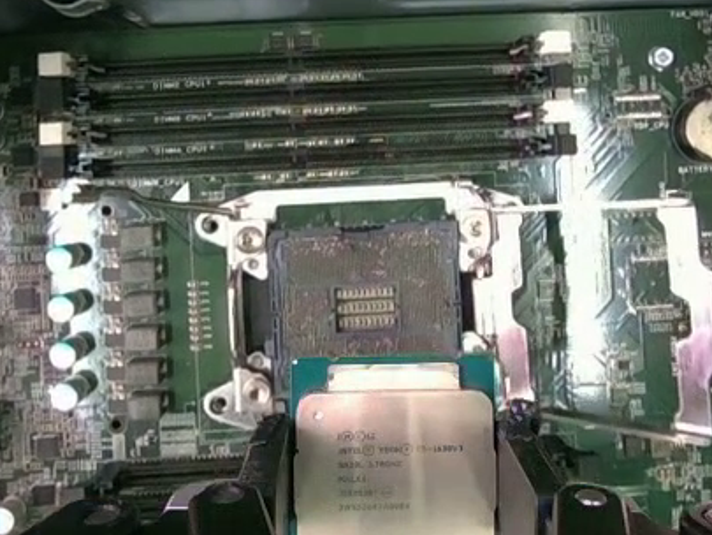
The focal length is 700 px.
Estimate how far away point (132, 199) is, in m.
0.22
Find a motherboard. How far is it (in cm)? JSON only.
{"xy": [637, 108], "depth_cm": 22.5}
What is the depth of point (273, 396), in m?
0.21
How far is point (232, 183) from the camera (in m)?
0.22
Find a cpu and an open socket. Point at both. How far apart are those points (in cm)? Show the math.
Cpu: pixel (394, 463), depth ≈ 14.8 cm
Open socket: pixel (364, 298), depth ≈ 21.7 cm
Offset in the image plane ≈ 2.3 cm
Depth offset = 21.7 - 14.8 = 6.9 cm
Distance = √(offset in the image plane² + depth offset²) = √(2.3² + 6.9²) = 7.3 cm
